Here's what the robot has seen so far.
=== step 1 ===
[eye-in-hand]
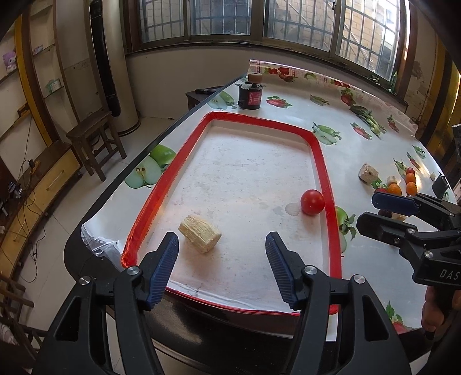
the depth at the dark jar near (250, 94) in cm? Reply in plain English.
Roughly 37.5 cm.
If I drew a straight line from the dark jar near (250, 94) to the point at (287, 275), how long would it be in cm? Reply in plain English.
Close to 40.1 cm.
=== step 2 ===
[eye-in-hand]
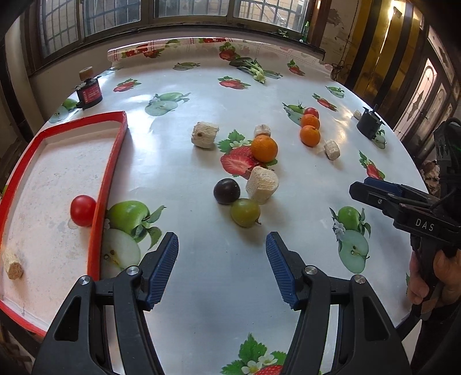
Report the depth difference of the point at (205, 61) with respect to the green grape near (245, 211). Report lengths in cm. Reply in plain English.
It's 32.4 cm farther away.
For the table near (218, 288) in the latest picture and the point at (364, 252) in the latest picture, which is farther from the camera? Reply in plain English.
My answer is the point at (364, 252) in the latest picture.
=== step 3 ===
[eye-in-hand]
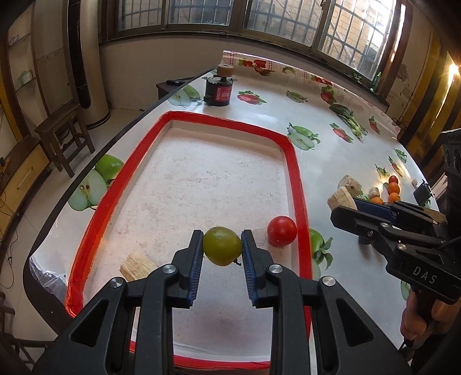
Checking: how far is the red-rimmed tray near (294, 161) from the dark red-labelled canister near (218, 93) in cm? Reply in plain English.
They're about 21.8 cm apart.
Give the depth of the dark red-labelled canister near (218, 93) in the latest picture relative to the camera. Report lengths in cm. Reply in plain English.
About 33.3 cm from the camera.
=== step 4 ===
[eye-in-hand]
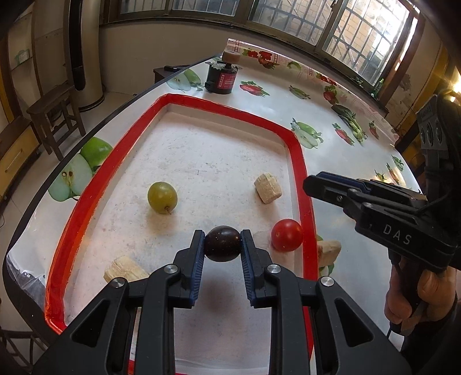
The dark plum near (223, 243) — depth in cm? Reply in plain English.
About 11.1 cm from the camera.
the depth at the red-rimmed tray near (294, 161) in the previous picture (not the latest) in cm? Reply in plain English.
Looks like 23.7 cm.
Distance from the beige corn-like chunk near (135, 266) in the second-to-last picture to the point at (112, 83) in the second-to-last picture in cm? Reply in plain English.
Best guess: 209.7 cm.
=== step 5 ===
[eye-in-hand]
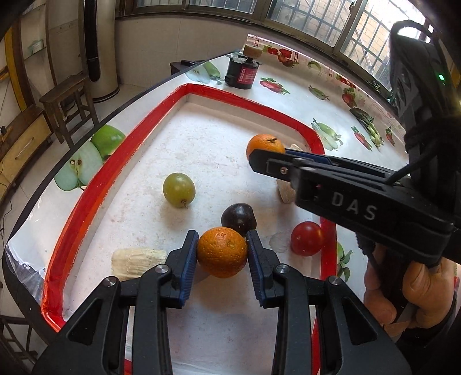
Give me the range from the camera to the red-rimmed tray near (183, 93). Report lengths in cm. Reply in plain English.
That's 21.6 cm.
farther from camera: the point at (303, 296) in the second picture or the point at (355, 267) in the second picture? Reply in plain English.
That would be the point at (355, 267) in the second picture.
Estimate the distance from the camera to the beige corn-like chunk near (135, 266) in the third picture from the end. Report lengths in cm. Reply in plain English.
It's about 12.0 cm away.
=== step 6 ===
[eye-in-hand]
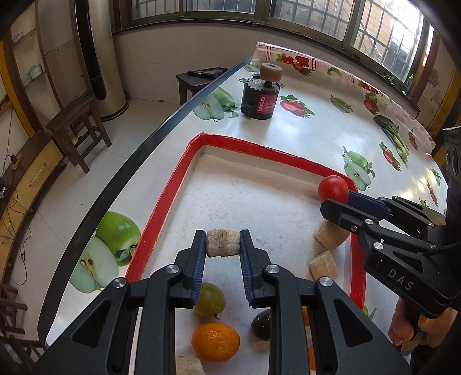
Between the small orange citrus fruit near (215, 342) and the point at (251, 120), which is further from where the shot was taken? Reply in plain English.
The point at (251, 120) is deeper.
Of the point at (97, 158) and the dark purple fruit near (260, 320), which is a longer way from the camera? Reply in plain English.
The point at (97, 158) is further.
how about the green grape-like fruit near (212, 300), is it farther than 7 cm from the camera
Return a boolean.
True
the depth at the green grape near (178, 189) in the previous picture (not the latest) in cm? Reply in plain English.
Roughly 13.1 cm.
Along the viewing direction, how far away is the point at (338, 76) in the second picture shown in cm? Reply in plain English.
Looks like 104.3 cm.
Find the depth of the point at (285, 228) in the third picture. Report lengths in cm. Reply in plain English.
16.6 cm or so.
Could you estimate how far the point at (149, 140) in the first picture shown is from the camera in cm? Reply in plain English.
Depth: 163.0 cm.
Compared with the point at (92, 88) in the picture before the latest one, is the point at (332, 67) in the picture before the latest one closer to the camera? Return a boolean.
True
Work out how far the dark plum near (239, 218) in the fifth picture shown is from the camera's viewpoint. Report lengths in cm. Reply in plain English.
The camera is 13.1 cm from the dark plum near (239, 218) in the fifth picture shown.
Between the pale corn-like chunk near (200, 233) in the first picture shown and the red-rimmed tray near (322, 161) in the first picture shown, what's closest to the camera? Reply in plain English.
That's the pale corn-like chunk.
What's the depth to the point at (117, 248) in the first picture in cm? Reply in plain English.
16.5 cm or so.
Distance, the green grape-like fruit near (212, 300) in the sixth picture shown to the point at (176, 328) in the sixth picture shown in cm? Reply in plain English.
It comes to 4.6 cm.
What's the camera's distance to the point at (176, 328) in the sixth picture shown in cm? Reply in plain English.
Depth: 10.8 cm.
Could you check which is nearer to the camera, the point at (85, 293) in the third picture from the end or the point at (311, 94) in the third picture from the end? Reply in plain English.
The point at (85, 293) in the third picture from the end is the nearer one.
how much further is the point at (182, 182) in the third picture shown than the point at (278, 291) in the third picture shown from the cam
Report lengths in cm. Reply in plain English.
14.4 cm more distance.
